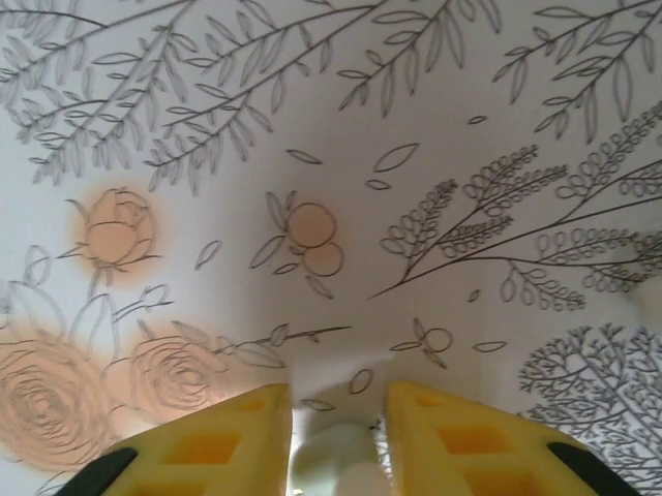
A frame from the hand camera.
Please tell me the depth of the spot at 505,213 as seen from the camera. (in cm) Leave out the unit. 7.9
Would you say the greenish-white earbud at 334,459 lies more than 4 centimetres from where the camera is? Yes.
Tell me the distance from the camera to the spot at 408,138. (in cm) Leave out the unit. 7.8
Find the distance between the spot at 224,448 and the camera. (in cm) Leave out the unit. 7.2
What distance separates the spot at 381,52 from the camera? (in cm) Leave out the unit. 7.5
